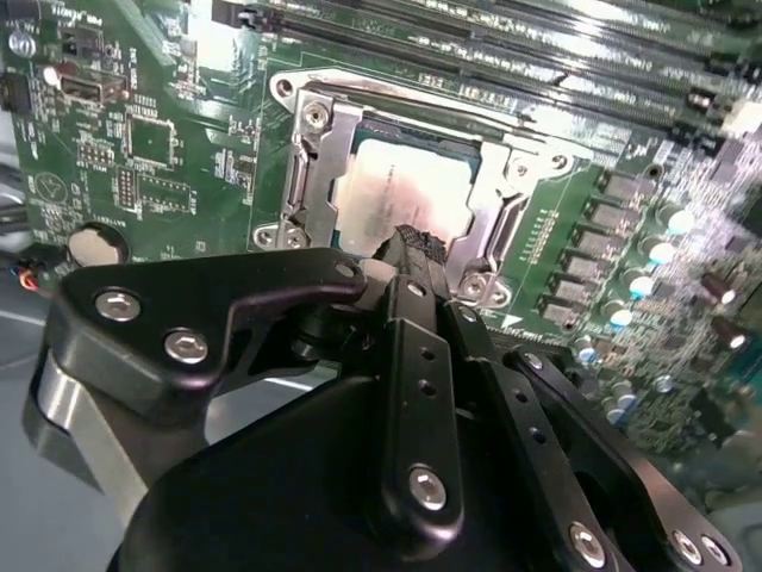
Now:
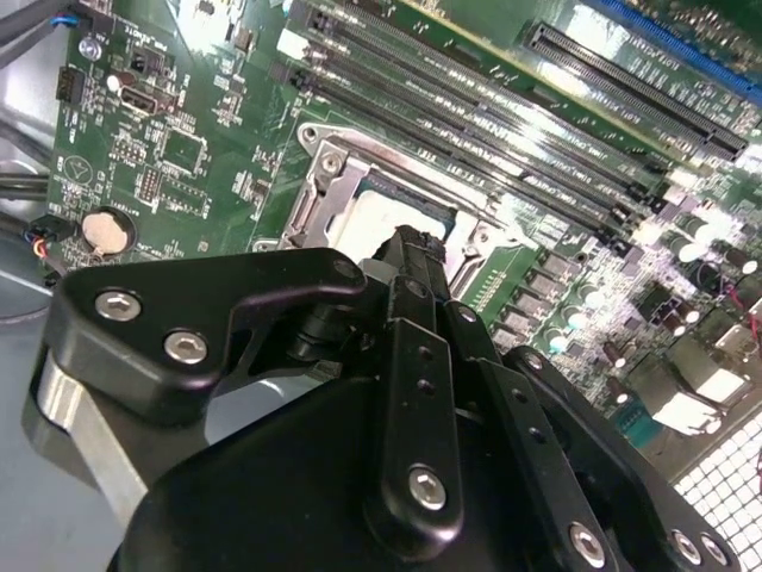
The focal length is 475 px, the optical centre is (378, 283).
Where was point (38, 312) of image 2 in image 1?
hidden
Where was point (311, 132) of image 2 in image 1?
[286, 85]
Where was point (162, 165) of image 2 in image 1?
[134, 162]
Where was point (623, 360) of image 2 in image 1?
[731, 292]
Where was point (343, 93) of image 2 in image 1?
[312, 24]
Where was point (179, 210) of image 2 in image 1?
[165, 210]
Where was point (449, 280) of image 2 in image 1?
[488, 234]
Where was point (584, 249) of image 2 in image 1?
[656, 160]
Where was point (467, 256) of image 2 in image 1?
[505, 199]
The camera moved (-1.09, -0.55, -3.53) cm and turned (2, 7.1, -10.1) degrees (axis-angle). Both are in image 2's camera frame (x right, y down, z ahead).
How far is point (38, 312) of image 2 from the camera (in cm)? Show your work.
Same point in image 1: hidden, so can't triangulate
Depth by eye ≈ 20.3 cm
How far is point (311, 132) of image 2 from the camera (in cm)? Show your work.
Same point in image 1: (286, 85)
Lens distortion: small
Without the rotation = (286, 85) rotated by (-2, -7.1, 10.1) degrees = (261, 81)
Shift in y = 81 - 132 = -51 px
Pixels from centre = 81 - 283 = -202 px
Depth = (focal length * move down - pixels from centre * move ahead) / shift = (475 * (-0.55) - (-202) * (-3.53)) / (-51) = (-261.25 - 713.06) / (-51) = -974.31 / (-51) = 19.1 cm
